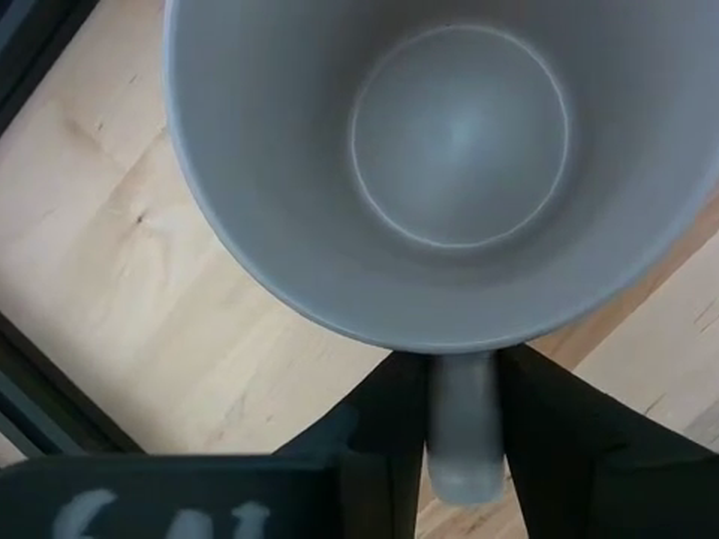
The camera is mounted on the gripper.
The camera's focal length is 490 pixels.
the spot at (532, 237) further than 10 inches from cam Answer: No
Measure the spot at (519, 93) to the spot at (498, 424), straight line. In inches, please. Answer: 3.3 inches
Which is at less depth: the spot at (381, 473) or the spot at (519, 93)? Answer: The spot at (381, 473)
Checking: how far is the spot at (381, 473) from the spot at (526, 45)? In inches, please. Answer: 4.4 inches
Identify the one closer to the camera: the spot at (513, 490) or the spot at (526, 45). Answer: The spot at (526, 45)
